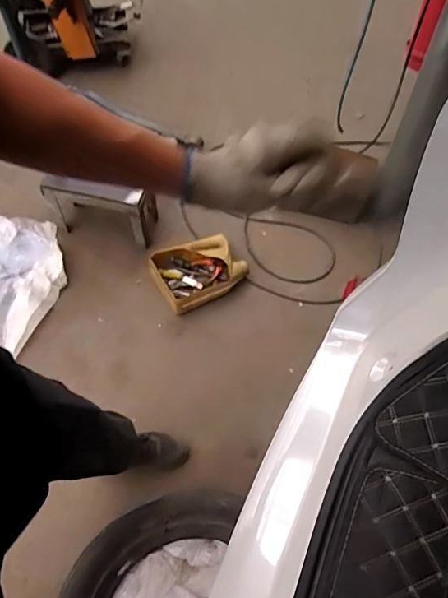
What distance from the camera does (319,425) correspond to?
37.66 inches

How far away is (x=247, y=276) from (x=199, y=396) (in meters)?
0.446

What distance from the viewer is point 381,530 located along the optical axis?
46.5 centimetres

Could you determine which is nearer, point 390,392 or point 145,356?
point 390,392

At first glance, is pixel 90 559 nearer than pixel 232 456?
Yes

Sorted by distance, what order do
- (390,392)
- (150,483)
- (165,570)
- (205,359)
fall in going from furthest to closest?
(205,359) → (150,483) → (165,570) → (390,392)

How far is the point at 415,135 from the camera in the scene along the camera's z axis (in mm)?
1587

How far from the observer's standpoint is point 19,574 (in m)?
1.098

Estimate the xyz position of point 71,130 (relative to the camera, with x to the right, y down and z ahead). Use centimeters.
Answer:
(-14.0, -14.9, 45.8)

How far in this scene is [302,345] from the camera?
4.732 feet

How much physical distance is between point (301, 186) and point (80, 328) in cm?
121.2

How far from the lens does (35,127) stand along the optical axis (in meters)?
0.452

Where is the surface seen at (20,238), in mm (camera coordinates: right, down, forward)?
(-704, -194, 1678)

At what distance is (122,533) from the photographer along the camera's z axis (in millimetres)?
960

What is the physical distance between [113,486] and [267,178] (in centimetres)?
100.5

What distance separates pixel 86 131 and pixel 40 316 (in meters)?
1.205

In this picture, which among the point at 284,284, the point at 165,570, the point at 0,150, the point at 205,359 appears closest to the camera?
the point at 0,150

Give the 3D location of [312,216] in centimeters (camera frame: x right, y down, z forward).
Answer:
(32.4, -28.5, 177.9)

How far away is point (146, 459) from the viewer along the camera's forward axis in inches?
47.48

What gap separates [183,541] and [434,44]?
1.438 m

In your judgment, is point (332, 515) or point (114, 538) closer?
point (332, 515)

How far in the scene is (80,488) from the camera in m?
1.188

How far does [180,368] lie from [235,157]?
1.047 m
